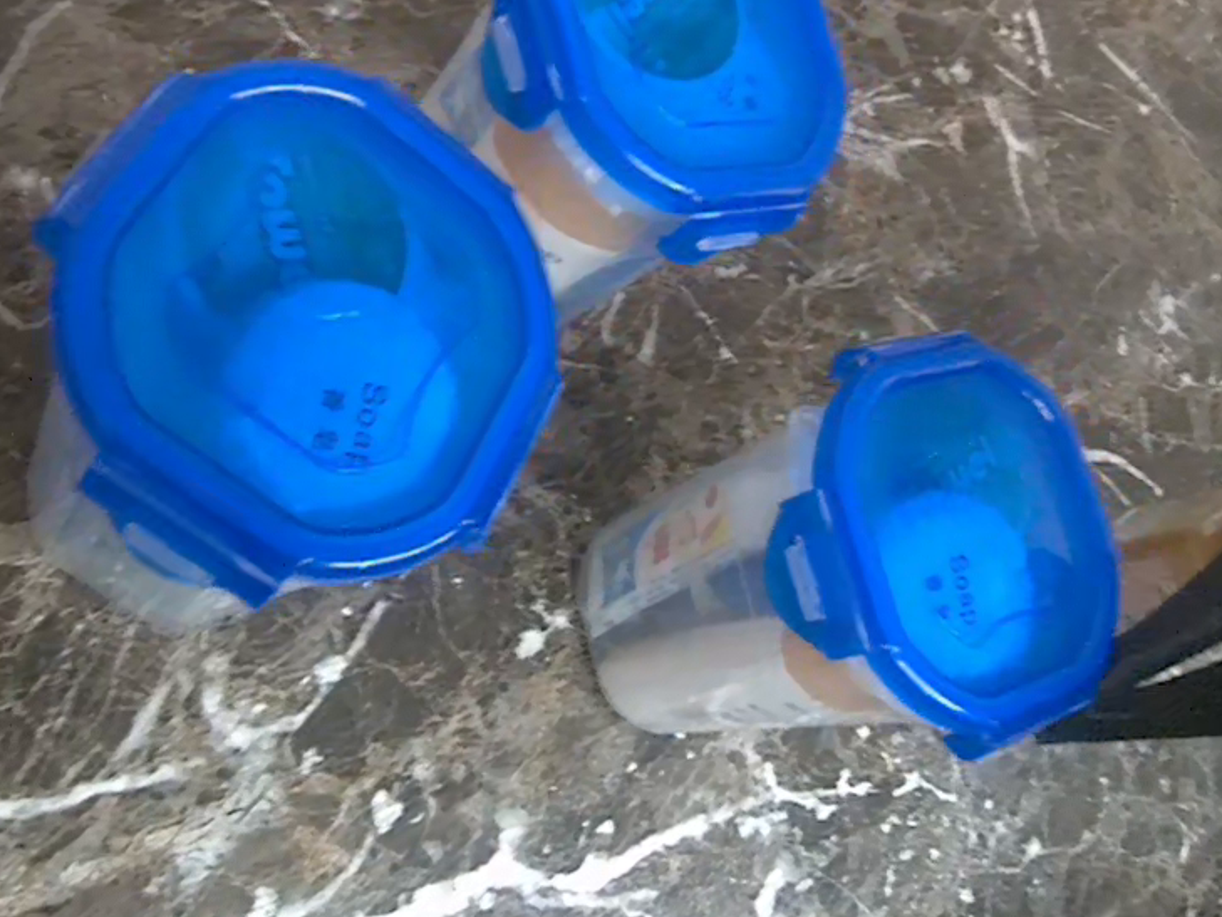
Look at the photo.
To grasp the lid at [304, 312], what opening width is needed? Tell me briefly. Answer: roughly 3.3 inches
